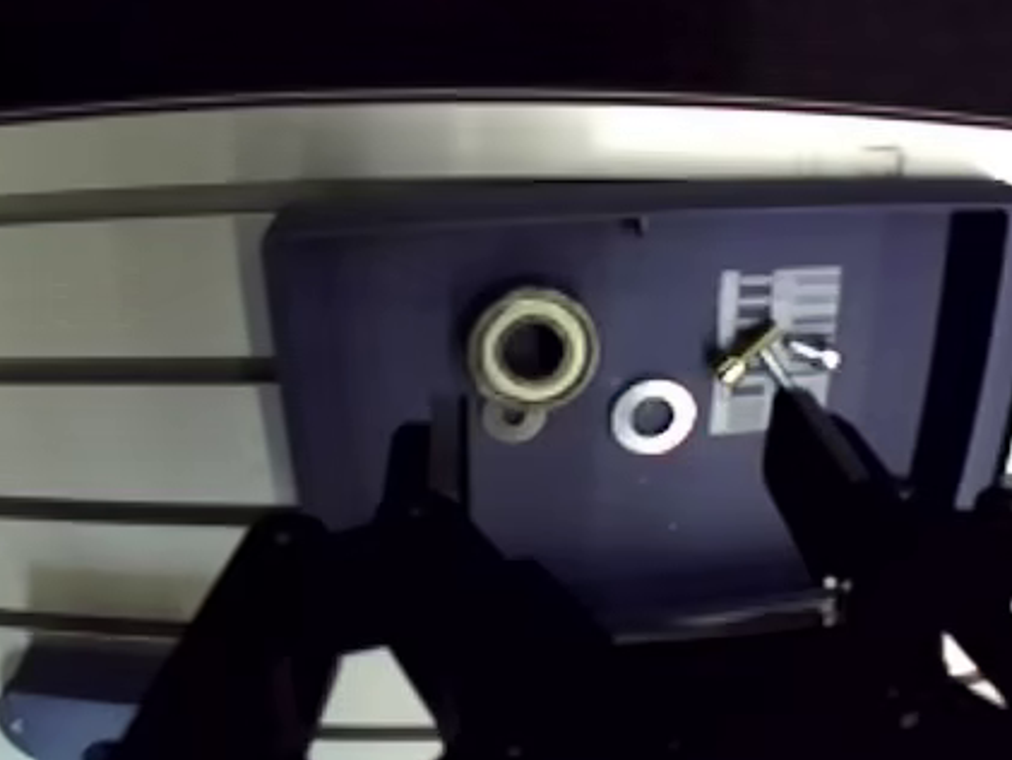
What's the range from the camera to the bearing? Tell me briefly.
It's about 24.6 cm away.
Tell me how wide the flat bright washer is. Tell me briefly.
Somewhere near 2.4 cm.
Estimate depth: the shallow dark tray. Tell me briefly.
It's 24.2 cm away.
